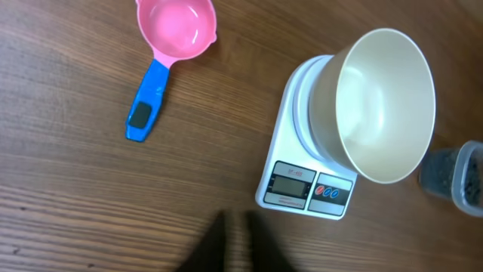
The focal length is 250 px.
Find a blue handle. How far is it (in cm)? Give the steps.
Pixel: (146, 104)
Endpoints: (133, 140), (162, 65)
Apparent span = sqrt((162 - 133)^2 + (140 - 65)^2) = 80 px
Actual span: about 8.0 cm
Distance from the camera = focal length * actual span / apparent span = 250 * 8.0 / 80 = 25.0 cm
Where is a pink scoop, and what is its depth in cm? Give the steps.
Pixel: (176, 22)
Endpoints: (143, 34), (215, 34)
Apparent span = 215 - 143 = 72 px
Actual span: about 7.0 cm
Distance from the camera = focal length * actual span / apparent span = 250 * 7.0 / 72 = 24.3 cm
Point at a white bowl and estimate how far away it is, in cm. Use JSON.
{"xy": [373, 103], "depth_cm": 33.3}
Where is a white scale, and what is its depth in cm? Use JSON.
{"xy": [306, 187], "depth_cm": 32.5}
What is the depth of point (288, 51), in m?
0.33
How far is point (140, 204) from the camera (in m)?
0.26
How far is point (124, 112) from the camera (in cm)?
24.9
